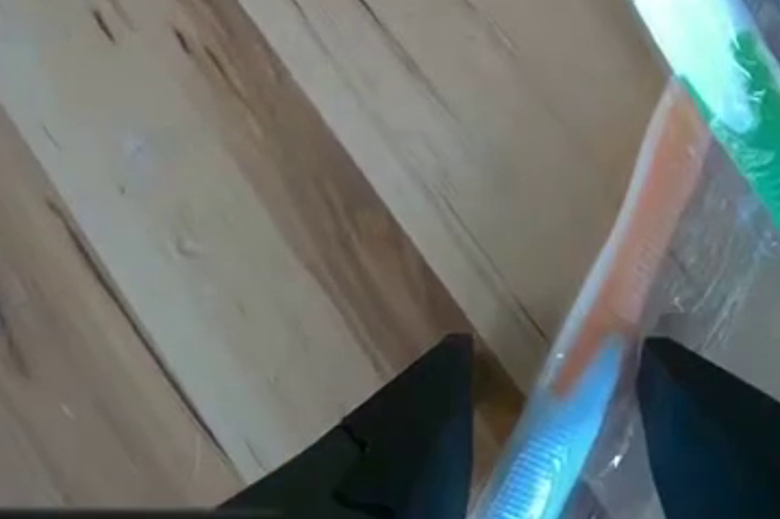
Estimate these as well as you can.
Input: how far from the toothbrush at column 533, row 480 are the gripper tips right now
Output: ~1.5 cm.
